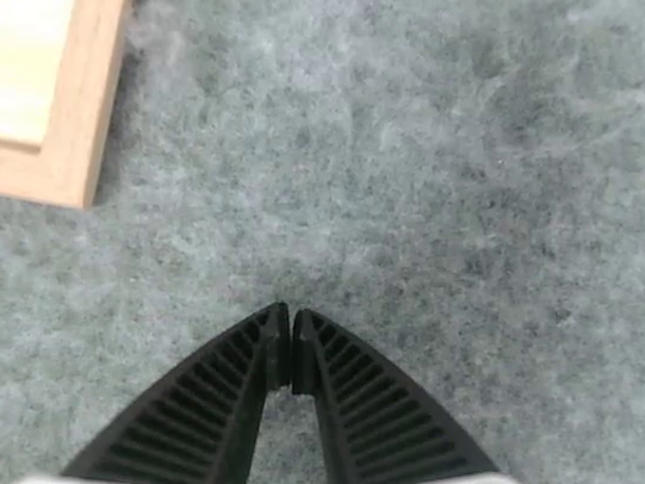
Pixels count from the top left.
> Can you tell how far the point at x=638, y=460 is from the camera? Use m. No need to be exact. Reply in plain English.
The z-distance from the camera to the point at x=638, y=460 is 0.16 meters.
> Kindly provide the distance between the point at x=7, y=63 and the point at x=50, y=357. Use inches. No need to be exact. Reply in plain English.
Going straight from the point at x=7, y=63 to the point at x=50, y=357 covers 3 inches.
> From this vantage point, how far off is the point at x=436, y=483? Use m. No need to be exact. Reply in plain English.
In camera coordinates, the point at x=436, y=483 has a depth of 0.08 meters.
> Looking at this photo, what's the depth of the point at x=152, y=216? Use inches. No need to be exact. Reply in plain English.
The distance between the lens and the point at x=152, y=216 is 5 inches.
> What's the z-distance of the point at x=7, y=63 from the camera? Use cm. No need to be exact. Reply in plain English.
The z-distance from the camera to the point at x=7, y=63 is 12 centimeters.
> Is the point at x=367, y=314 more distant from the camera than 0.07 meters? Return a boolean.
true
